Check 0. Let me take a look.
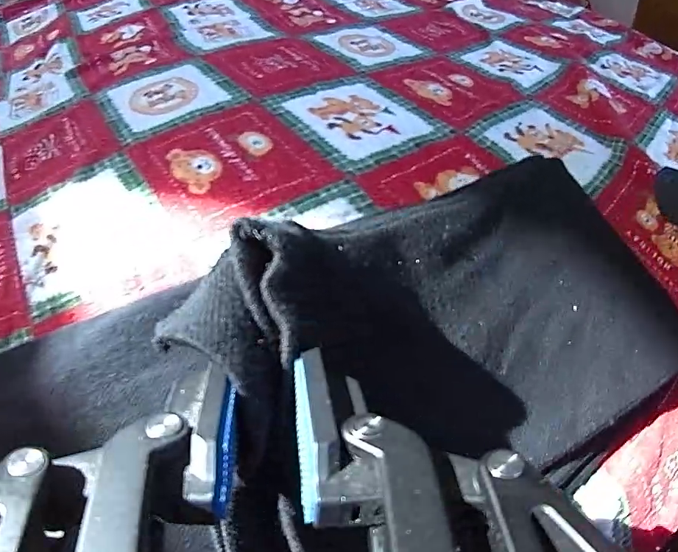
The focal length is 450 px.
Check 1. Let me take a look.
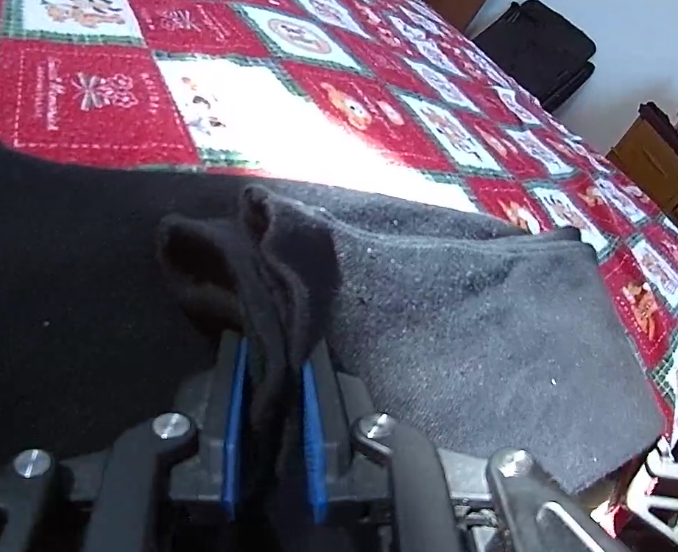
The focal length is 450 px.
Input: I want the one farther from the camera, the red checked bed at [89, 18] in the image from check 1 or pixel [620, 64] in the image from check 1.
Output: My answer is pixel [620, 64] in the image from check 1.
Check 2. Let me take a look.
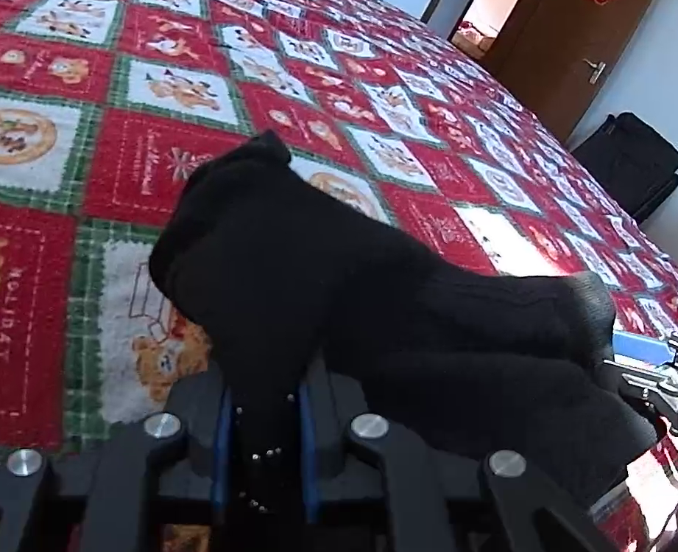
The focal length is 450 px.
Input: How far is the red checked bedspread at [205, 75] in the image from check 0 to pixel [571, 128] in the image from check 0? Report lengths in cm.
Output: Approximately 28.5 centimeters.
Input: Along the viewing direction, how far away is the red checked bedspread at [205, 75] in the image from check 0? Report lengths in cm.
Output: 31.3 centimeters.
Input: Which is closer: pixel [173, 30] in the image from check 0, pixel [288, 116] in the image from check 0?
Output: Pixel [288, 116] in the image from check 0 is nearer the lens.
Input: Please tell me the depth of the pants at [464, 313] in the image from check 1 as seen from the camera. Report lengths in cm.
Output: It's 17.4 centimeters away.
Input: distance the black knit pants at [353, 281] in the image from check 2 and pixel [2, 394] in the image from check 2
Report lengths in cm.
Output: It comes to 11.4 centimeters.
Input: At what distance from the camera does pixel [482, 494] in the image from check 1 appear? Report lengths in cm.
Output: About 7.3 centimeters from the camera.
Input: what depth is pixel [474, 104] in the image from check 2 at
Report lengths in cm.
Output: About 72.7 centimeters from the camera.
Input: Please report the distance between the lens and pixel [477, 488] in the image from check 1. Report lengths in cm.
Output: It's roughly 7.5 centimeters from the lens.
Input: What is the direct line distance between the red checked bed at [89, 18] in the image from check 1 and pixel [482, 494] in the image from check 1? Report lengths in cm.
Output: Just about 27.4 centimeters.
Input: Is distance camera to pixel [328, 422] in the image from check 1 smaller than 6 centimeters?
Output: No
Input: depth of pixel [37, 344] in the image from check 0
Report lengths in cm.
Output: Maybe 15.1 centimeters.
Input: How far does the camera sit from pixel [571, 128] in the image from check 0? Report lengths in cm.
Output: Somewhere near 29.3 centimeters.
